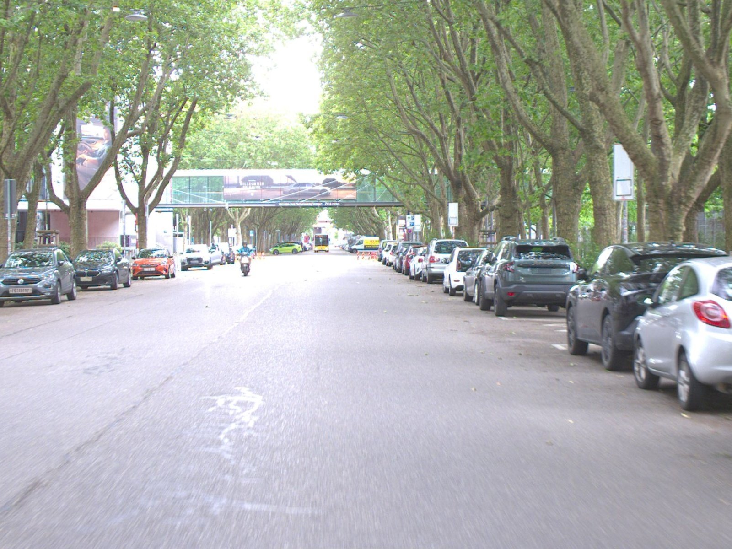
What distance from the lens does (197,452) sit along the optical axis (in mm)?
11689

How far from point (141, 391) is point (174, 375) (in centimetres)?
200

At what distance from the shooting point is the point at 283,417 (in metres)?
14.2

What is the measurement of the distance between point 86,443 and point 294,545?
171 inches

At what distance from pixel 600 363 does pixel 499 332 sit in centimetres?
667

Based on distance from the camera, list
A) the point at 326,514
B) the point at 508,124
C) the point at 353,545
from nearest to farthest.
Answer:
the point at 353,545
the point at 326,514
the point at 508,124

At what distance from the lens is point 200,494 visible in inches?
386

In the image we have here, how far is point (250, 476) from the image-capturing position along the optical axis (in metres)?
10.5

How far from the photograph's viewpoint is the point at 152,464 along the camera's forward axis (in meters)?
11.1

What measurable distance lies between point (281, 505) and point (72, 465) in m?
2.16

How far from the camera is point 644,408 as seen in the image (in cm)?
1596

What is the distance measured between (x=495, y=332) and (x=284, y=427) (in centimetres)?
1521

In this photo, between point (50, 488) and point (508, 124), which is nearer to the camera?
point (50, 488)

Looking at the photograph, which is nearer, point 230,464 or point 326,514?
point 326,514

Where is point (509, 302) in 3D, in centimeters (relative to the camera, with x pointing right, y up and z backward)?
(306, -59, -3330)

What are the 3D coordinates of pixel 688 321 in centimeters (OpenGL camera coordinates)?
(326, -47, -1586)

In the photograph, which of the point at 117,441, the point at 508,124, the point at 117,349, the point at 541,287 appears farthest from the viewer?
the point at 508,124

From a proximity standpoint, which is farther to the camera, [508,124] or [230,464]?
[508,124]

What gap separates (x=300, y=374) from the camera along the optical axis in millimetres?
18955

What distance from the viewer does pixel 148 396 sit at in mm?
15895

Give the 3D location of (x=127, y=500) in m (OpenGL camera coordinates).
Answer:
(-1.46, -1.37, -9.58)

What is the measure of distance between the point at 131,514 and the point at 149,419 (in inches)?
194

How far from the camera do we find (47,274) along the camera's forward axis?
138 ft
